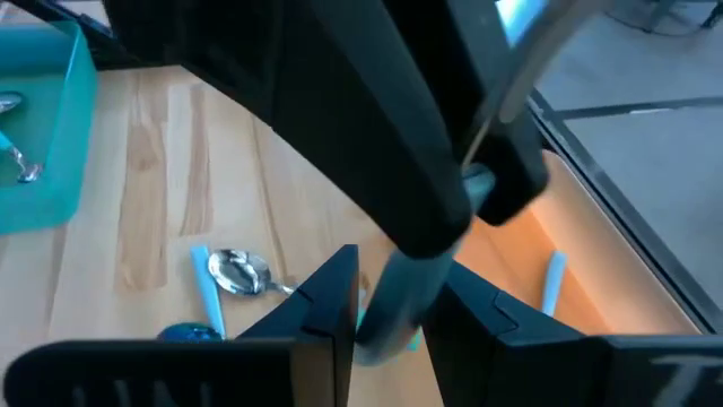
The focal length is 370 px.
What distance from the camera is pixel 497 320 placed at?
0.211 ft

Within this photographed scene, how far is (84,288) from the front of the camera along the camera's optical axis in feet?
1.03

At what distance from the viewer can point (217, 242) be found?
13.99 inches

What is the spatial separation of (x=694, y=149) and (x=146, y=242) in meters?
2.51

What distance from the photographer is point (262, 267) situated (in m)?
0.34

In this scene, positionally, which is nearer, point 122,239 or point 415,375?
point 415,375

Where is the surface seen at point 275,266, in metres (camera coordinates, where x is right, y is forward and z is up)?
(-0.081, 0.347, -0.058)

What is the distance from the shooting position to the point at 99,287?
31.7 centimetres

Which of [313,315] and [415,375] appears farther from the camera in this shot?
[415,375]

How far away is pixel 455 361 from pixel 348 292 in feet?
0.09

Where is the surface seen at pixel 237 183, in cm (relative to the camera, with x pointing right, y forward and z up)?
(-13.3, 39.9, 2.3)

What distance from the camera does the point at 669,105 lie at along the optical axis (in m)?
2.14

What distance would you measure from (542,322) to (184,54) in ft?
0.29

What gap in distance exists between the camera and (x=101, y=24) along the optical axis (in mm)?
456

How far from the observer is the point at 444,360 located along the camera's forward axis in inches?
3.24

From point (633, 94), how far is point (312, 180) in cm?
249.6

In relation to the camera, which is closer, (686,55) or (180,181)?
(180,181)
